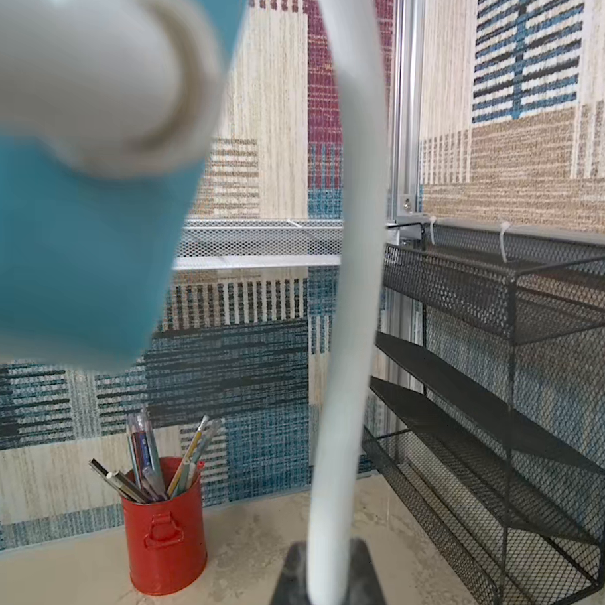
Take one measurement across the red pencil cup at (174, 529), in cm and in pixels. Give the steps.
True size ≈ 8.6 cm
Edge pixels: (125, 532), (203, 528)
Apparent size = √((203 − 125)² + (532 − 528)²) = 78 px
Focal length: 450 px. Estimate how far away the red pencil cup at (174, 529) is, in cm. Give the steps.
Depth = focal length × true size ÷ apparent size = 450 × 8.6 ÷ 78 = 49.6 cm
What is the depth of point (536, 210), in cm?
48.4
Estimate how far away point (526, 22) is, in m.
0.47
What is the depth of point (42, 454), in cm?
64.7
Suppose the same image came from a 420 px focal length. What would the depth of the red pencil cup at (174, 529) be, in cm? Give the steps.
Depth = focal length × true size ÷ apparent size = 420 × 8.6 ÷ 78 = 46.3 cm
